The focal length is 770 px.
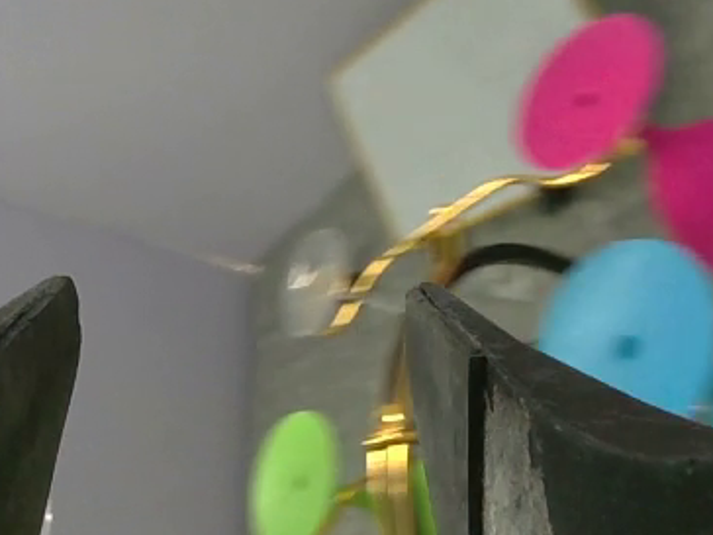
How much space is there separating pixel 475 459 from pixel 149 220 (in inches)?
41.30

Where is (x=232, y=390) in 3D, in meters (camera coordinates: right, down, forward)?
(-0.182, 0.177, 1.119)

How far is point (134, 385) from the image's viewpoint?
1027mm

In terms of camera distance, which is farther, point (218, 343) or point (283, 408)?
point (218, 343)

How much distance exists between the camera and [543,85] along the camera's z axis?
1.200 feet

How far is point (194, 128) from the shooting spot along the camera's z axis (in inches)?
36.70

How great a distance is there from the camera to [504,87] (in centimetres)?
68.5

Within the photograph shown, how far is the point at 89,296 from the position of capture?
3.417 feet

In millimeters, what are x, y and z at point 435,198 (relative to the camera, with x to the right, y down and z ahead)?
(77, -69, 778)

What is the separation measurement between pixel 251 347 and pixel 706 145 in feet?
2.85

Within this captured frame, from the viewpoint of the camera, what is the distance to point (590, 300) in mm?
294

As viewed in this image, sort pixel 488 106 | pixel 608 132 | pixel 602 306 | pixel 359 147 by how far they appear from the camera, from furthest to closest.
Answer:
pixel 359 147, pixel 488 106, pixel 608 132, pixel 602 306

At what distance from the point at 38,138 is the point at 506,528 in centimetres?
95.0

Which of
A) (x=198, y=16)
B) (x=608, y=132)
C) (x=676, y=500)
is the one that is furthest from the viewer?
(x=198, y=16)

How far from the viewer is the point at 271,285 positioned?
3.737 ft

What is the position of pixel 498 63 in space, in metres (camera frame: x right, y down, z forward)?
(0.124, -0.179, 0.681)

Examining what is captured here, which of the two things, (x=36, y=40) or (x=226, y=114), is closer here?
(x=36, y=40)

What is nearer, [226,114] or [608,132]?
[608,132]

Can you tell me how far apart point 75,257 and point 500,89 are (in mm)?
655

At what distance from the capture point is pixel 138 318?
42.29 inches

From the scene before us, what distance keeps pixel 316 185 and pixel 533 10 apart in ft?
1.52

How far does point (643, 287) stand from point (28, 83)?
2.532 feet

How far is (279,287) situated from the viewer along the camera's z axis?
1.11m
